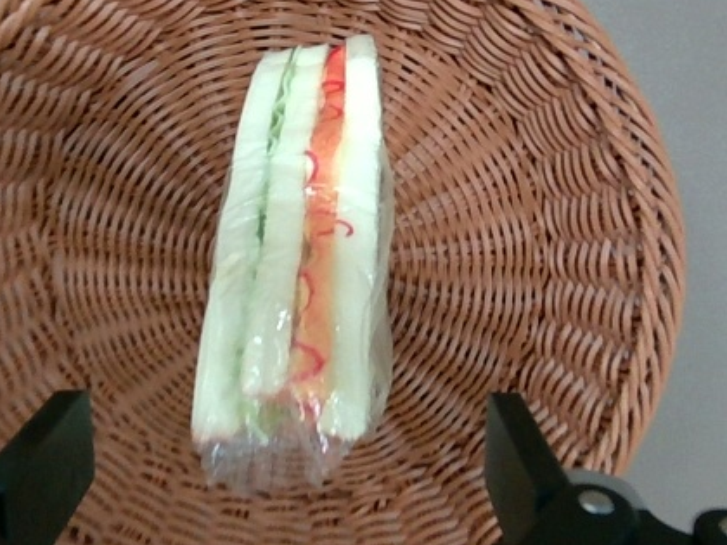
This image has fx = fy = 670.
Which side edge of the image is the basket seen at <530, 109> close to, right or left? -> right
Facing the lens head-on, would the basket seen at <530, 109> be off to your right or left? -> left
